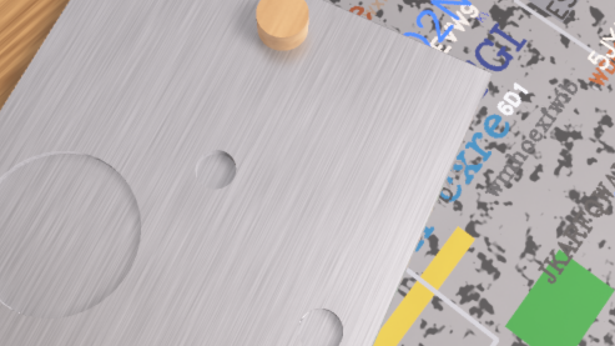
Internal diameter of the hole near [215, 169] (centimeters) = 1.3
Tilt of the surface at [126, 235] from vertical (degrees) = 90
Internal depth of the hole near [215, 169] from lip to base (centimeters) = 0.5
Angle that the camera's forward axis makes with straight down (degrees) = 15
